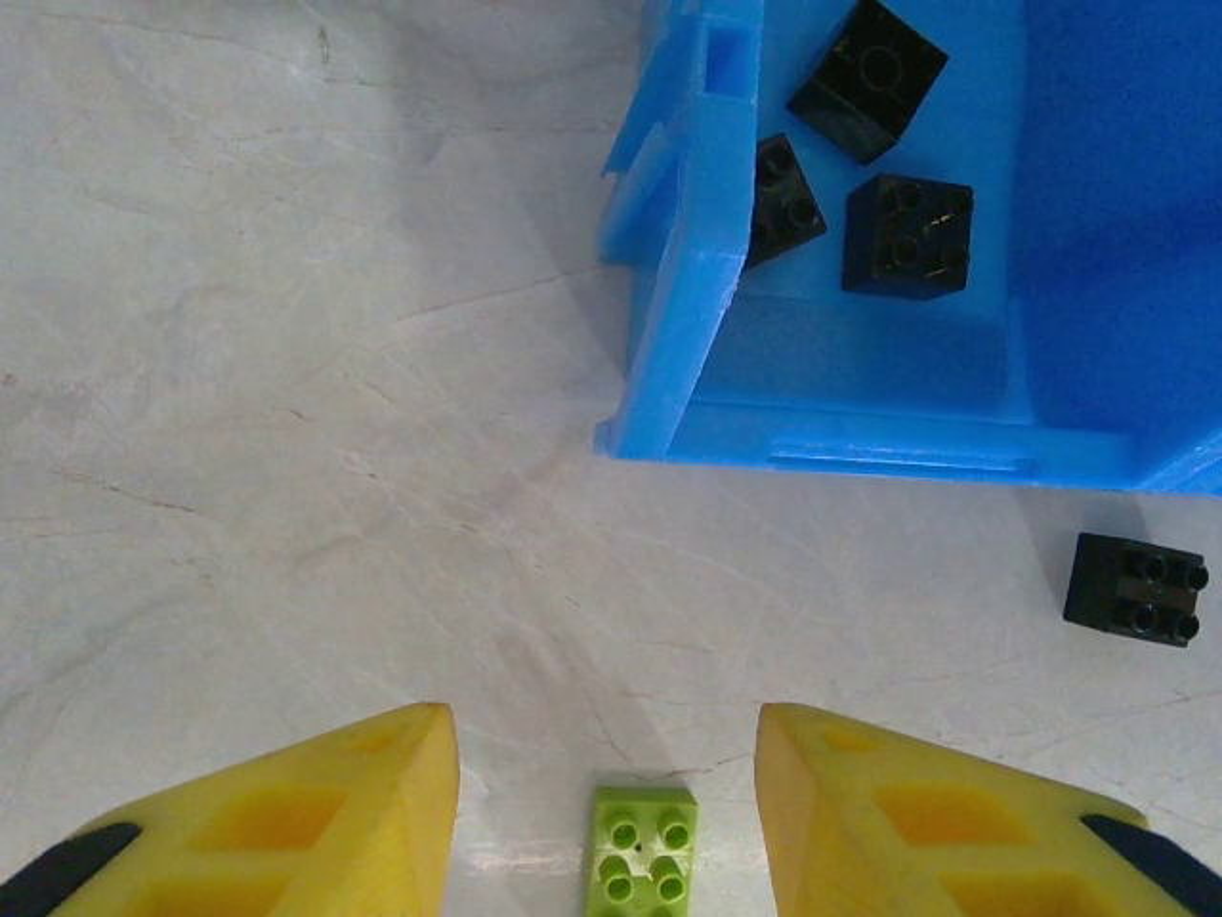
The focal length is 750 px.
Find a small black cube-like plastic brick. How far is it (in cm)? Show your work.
Pixel: (871, 81)
Edges: (826, 53), (915, 113)
Size in the image = √((915 − 826)² + (113 − 53)²) = 107 px
True size ≈ 3.2 cm
Distance from the camera = focal length × true size / size in the image = 750 × 3.2 / 107 = 22.4 cm
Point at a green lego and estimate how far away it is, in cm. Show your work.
Pixel: (642, 831)
Edges: (591, 849), (694, 857)
Size in the image = √((694 − 591)² + (857 − 849)²) = 103 px
True size ≈ 3.2 cm
Distance from the camera = focal length × true size / size in the image = 750 × 3.2 / 103 = 23.3 cm
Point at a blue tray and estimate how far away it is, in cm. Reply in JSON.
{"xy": [1066, 371], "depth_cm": 22.3}
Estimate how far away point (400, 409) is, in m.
0.222
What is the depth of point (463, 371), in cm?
22.5
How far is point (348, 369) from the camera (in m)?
0.220
